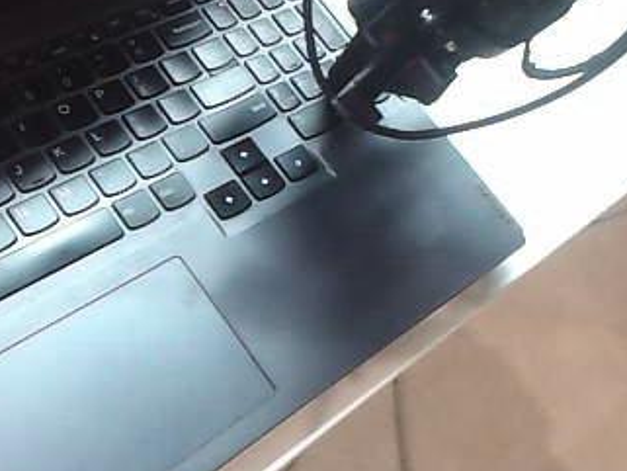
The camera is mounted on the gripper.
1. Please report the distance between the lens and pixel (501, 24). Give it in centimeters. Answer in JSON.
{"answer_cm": 35.1}
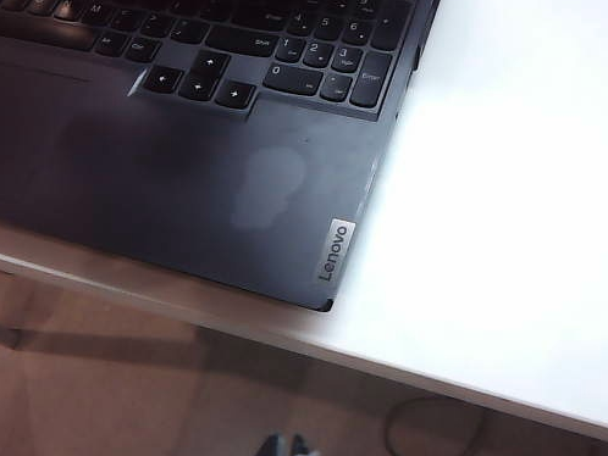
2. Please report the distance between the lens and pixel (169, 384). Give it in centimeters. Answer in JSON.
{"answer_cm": 100.4}
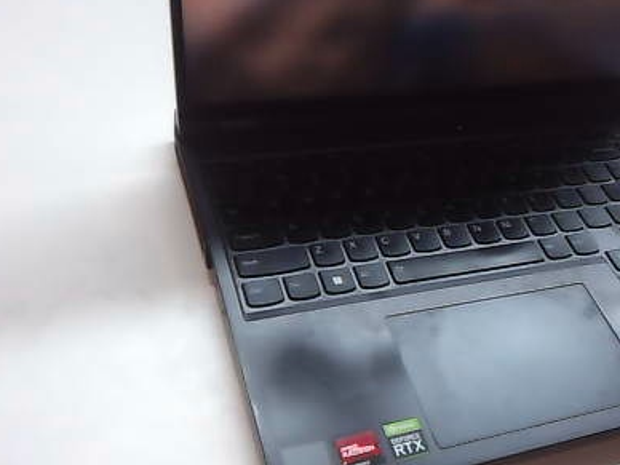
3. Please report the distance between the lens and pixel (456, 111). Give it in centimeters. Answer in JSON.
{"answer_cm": 48.3}
